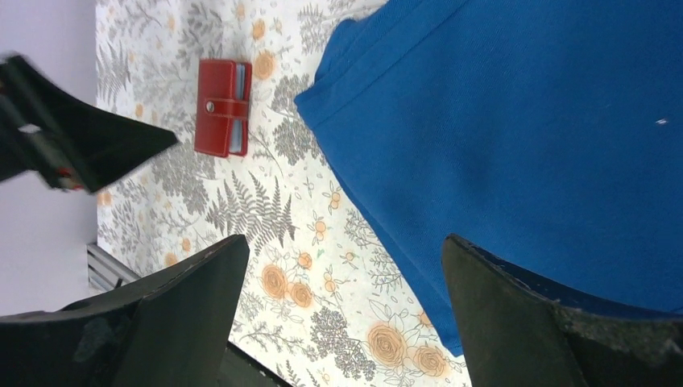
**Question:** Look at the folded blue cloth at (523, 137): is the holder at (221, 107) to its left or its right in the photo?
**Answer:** Left.

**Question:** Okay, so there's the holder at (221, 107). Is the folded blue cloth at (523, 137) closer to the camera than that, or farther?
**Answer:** Closer.

